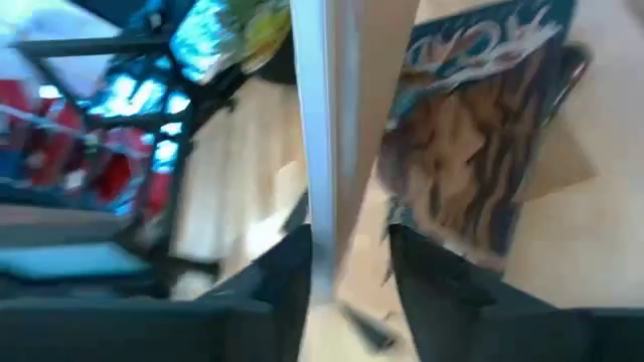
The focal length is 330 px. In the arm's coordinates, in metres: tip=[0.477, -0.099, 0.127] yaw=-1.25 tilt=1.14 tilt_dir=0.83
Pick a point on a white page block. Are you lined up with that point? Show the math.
White page block: at (322, 181)
Spot straight below the gripper: (483, 290)
Offset right in the image ≈ 0.014 m (as if seen from straight overhead; perspective puts the point's pixel left of the landing spot)
Offset up in the image ≈ 0.006 m
Image right, in the arm's axes = (cos(yaw), sin(yaw)) = (cos(-1.25), sin(-1.25)) = (0.315, -0.949)
Image up, in the arm's axes = (-sin(yaw), cos(yaw)) = (0.949, 0.315)
Move = offset right · image right + offset up · image up = 0.014 · (0.315, -0.949) + 0.006 · (0.949, 0.315) = (0.010, -0.011) m
Goal = tip + move = (0.477, -0.099) + (0.010, -0.011) = (0.487, -0.110) m
Distance to move = √(0.010² + (-0.011)²) = 0.015 m
Lined up (within 0.02 m)? 0.015 < 0.02, so yes
